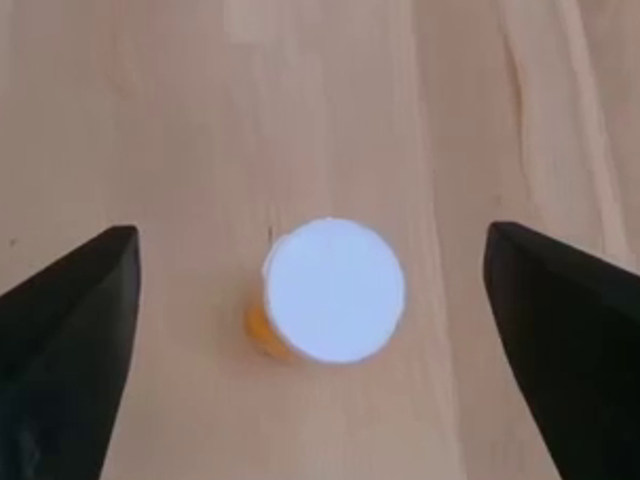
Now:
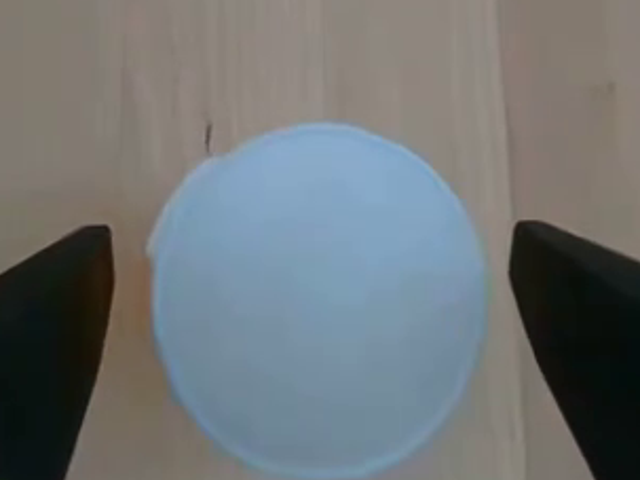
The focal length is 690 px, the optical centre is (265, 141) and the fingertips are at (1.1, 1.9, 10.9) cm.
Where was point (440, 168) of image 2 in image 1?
[393, 247]
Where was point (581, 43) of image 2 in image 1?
[479, 175]
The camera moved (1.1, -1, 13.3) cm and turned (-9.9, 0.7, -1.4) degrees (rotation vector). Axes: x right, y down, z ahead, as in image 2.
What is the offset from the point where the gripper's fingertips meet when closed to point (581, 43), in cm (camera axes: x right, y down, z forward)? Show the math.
Match in image 1: (479, 175)
Lens distortion: small
Without the rotation = (479, 175) rotated by (9.9, -0.7, 1.4) degrees = (472, 61)
Shift in x = 472 − 581 = -109 px
Pixels from centre = 472 − 265 = 207 px
Depth = (focal length × move right − pixels from centre × move ahead) ÷ shift = (690 × 1.1 − 207 × 13.3) ÷ (-109) = (759 − 2753.1) ÷ (-109) = -1994.1 ÷ (-109) = 18.3 cm
Right of the camera = (x − centre x) × depth ÷ focal length = (581 − 265) × 18.3 ÷ 690 = 8.4 cm
Down from the camera = (y − centre y) × depth ÷ focal length = (43 − 141) × 18.3 ÷ 690 = -2.6 cm
From the fingertips = (right, down, depth) − fingertips = (8.4, -2.6, 18.3) − (1.1, 1.9, 10.9) = (7.3, -4.5, 7.4) cm
If I closed now, would that point be between the fingertips? no
